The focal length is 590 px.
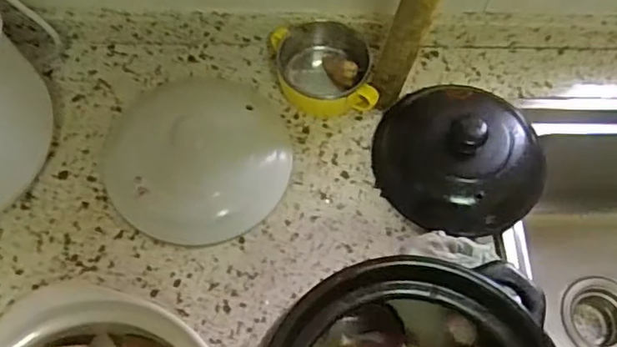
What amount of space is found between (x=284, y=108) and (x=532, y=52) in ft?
0.980

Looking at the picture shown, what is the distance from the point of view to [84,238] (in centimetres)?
55.9

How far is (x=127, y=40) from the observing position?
0.652 m

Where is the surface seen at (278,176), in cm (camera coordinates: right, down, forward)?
(-3.0, 0.3, 59.3)

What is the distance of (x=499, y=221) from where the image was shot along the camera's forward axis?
0.591m

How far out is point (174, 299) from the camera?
543 mm

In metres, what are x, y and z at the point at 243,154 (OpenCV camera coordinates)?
(-0.064, -0.019, 0.584)

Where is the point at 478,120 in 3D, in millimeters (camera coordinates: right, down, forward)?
(164, -51, 569)

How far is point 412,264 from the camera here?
1.296 feet

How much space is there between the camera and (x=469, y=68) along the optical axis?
667mm

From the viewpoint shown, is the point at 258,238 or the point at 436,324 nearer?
the point at 436,324

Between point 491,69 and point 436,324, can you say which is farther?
point 491,69

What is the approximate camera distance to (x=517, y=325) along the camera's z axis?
0.381 metres

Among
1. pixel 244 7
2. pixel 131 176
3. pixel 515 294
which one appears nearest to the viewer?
pixel 515 294

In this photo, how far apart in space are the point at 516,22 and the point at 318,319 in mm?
434

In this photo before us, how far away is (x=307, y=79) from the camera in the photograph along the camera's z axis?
641mm

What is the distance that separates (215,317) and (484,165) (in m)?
0.290

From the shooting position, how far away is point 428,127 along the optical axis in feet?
1.970

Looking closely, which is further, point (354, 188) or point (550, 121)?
point (550, 121)

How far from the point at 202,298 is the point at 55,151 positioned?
21.4cm

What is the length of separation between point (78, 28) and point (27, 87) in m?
0.143

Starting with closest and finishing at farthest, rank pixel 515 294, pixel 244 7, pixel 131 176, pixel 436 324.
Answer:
pixel 515 294 < pixel 436 324 < pixel 131 176 < pixel 244 7

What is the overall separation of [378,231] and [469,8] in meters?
0.264
